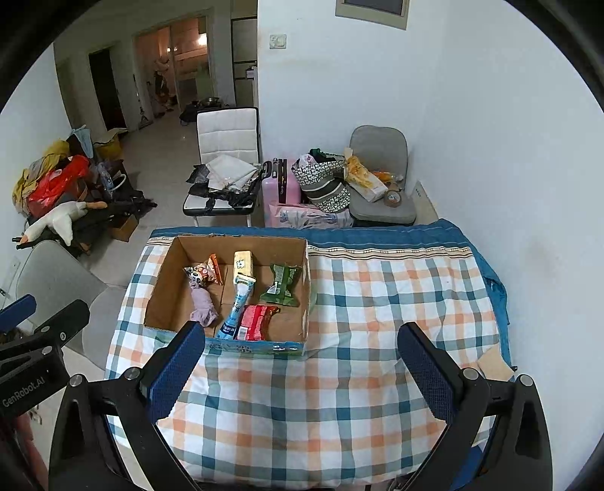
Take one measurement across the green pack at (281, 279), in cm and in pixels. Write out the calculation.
Real size: about 9.7 cm
Edge pixels: (278, 304), (284, 264)
Size in the image = sqrt((284 - 278)^2 + (304 - 264)^2) = 40 px
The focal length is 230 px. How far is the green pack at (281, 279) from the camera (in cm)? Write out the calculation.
Distance = focal length * real size / size in the image = 230 * 9.7 / 40 = 55.8 cm
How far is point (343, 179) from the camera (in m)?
1.31
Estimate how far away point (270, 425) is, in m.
0.37
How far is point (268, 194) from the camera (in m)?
1.27
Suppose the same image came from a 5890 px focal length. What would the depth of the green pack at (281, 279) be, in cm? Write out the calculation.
Distance = focal length * real size / size in the image = 5890 * 9.7 / 40 = 1428.3 cm
